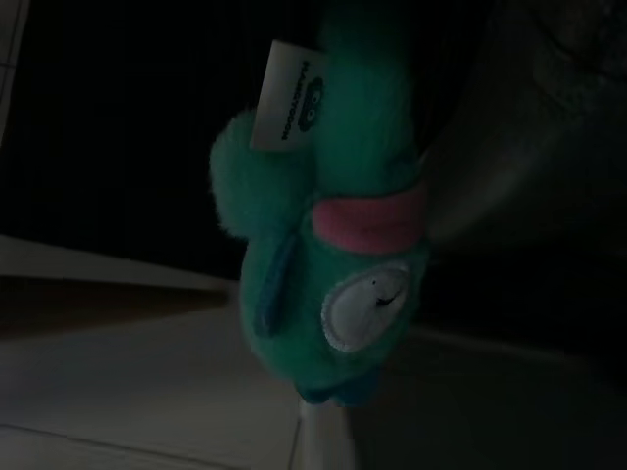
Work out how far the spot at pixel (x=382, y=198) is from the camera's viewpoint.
8.2 centimeters
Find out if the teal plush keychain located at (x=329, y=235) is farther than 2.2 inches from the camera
Yes
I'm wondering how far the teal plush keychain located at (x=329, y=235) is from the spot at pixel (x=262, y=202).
1.6 centimeters
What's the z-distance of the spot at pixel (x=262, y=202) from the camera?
8.2 centimeters
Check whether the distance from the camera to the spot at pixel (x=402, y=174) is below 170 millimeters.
Yes
